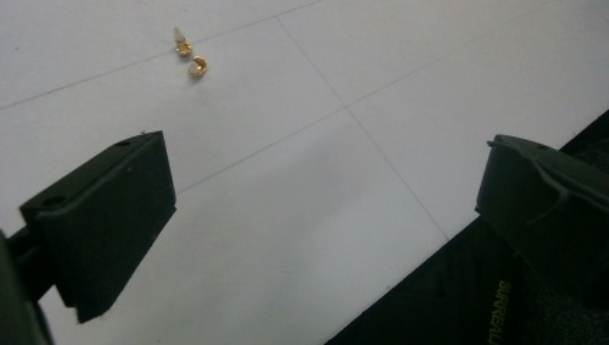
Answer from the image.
how far between the spot at pixel [305, 78] and the spot at pixel [277, 229]
Give it in inches. Just the number.
Answer: 4.2
how far between the spot at pixel [306, 17] and the spot at pixel [257, 258]
Give it in inches. Just the number.
Answer: 7.2
how far between the spot at pixel [36, 171] and the spot at pixel [332, 194]
Give it in inches. Just the number.
Answer: 6.3
From where the camera sits, does the spot at pixel [305, 78] lie nearer than the spot at pixel [36, 171]? Yes or no?
Answer: no
Could you estimate how far the spot at pixel [277, 229] is from the camera, in inches? Just the number.
Answer: 6.8
What's the distance to the spot at pixel [332, 194] from the camera position, in inches? Just the number.
Answer: 7.3
